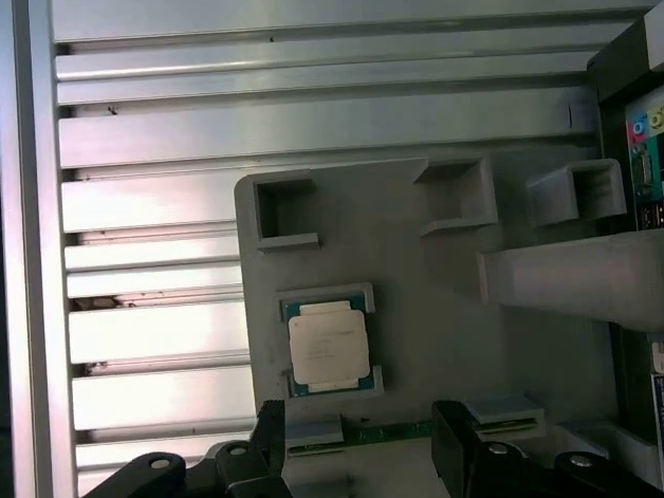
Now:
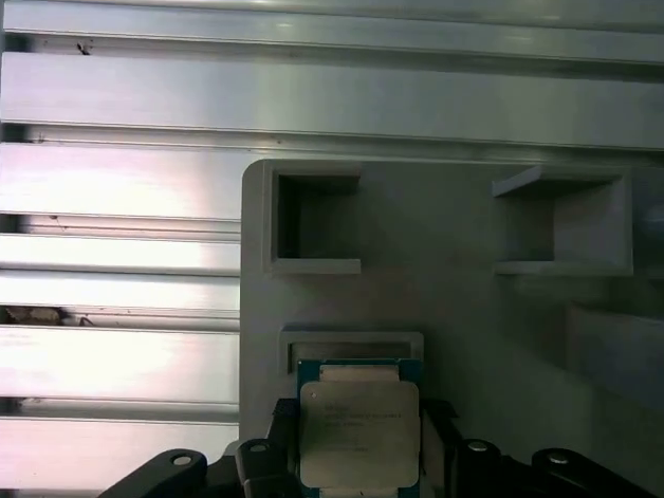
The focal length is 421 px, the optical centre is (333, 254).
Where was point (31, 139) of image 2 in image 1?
[81, 178]
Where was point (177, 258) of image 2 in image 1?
[194, 251]
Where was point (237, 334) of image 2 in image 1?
[243, 299]
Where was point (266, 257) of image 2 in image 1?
[256, 240]
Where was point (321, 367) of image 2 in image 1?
[301, 307]
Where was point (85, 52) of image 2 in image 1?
[113, 112]
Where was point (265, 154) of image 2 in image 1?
[249, 171]
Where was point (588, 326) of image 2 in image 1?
[487, 264]
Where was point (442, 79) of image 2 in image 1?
[369, 104]
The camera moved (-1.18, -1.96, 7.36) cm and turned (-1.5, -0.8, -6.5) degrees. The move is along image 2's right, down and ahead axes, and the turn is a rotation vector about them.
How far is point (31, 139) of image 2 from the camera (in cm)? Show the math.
Match in image 1: (81, 178)
Lens distortion: small
Without the rotation = (81, 178) rotated by (1.5, 0.8, 6.5) degrees = (98, 140)
Parallax in x = 98 - 31 = 67 px
Pixels from centre = 98 - 333 = -235 px
Depth = (focal length * move right - pixels from centre * move ahead) / parallax = (421 * (-1.18) - (-235) * 7.36) / 67 = (-496.78 - (-1729.6)) / 67 = 1232.82 / 67 = 18.4 cm
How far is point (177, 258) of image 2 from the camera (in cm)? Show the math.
Match in image 1: (194, 251)
Lens distortion: small
Without the rotation = (194, 251) rotated by (1.5, 0.8, 6.5) degrees = (202, 225)
Parallax in y = 225 - 258 = -33 px
Pixels from centre = 225 - 254 = -29 px
Depth = (focal length * move down - pixels from centre * move ahead) / parallax = (421 * (-1.96) - (-29) * 7.36) / (-33) = (-825.16 - (-213.44)) / (-33) = -611.72 / (-33) = 18.5 cm
